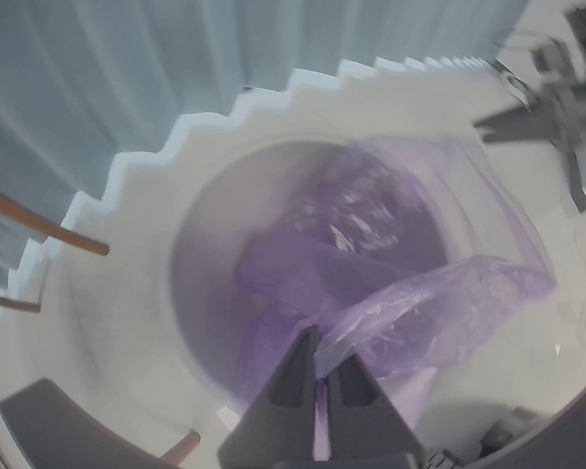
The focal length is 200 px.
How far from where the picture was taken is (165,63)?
1.047 ft

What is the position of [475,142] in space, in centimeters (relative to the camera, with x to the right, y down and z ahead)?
(64.7, -32.7, 50.0)

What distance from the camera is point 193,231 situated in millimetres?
156

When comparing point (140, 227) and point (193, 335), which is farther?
point (140, 227)

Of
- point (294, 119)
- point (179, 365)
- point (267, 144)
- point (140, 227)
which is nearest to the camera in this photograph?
point (267, 144)

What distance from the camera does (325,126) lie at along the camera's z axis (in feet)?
1.601

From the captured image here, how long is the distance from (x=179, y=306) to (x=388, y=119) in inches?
25.96

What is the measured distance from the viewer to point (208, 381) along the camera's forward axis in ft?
0.343

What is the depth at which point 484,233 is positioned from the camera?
39.4 centimetres

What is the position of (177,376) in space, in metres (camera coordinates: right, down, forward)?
(-0.217, 0.259, 0.300)

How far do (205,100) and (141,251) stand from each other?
0.379 metres

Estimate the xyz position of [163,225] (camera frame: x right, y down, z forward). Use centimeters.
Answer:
(-27.8, -1.6, 39.4)

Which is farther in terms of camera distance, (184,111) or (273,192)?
(184,111)

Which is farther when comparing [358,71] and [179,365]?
[358,71]

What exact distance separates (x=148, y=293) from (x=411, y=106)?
0.911 meters

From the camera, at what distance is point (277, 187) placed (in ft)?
0.693

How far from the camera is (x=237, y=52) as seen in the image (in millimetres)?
388

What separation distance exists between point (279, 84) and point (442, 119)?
22.60 inches

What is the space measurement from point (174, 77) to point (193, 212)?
1.484 feet

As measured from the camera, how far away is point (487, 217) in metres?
0.408

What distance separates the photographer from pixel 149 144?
398 mm

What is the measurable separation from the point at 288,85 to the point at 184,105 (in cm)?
32.2

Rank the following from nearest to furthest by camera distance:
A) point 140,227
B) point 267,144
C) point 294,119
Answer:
1. point 267,144
2. point 140,227
3. point 294,119
